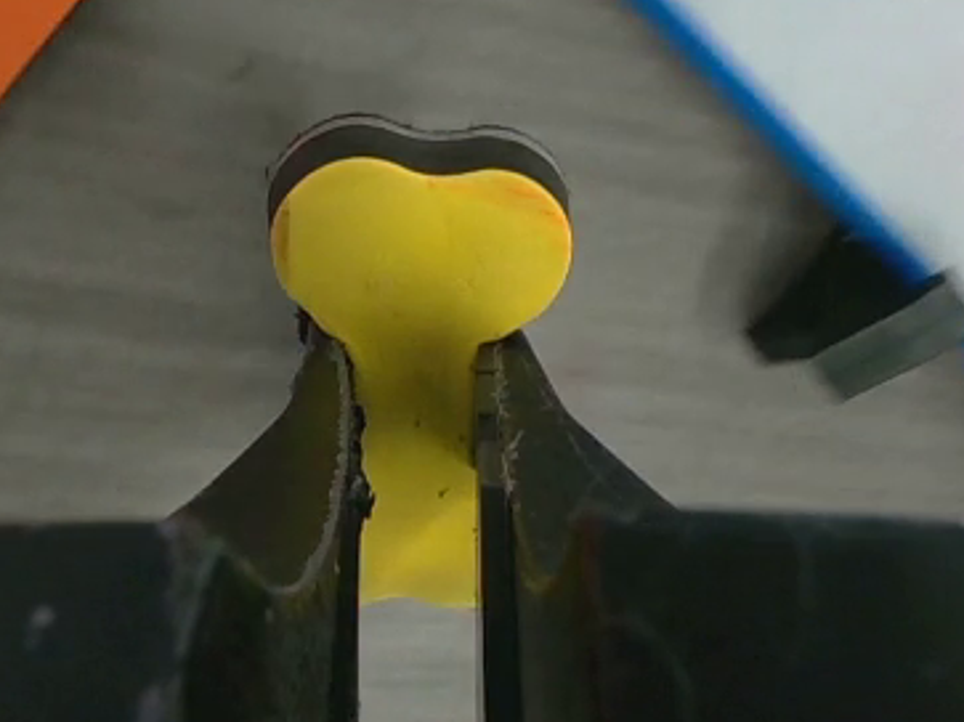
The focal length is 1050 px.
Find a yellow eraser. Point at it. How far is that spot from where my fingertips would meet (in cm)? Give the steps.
Where the fingertips would meet: pixel (435, 348), depth ≈ 14.9 cm
Yellow eraser: pixel (418, 242), depth ≈ 12.5 cm
Forward = object depth - fingertip depth = 12.5 - 14.9 = -2.4 cm
Right of the fingertips ≈ -0.2 cm
Down from the fingertips ≈ -1.6 cm
Total distance = √(forward² + right² + down²) = √((-2.4)² + (-0.2)² + (-1.6)²) = 2.9 cm
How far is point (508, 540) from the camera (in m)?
0.078
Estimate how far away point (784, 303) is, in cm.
22.9
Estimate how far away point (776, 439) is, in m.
0.230
